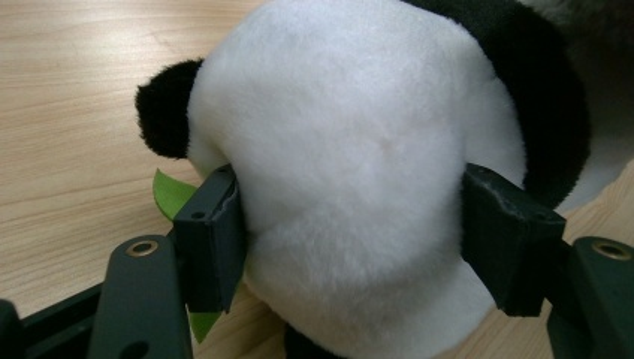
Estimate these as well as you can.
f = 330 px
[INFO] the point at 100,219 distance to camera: 14 centimetres
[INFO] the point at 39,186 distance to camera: 14 centimetres
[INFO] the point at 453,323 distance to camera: 11 centimetres
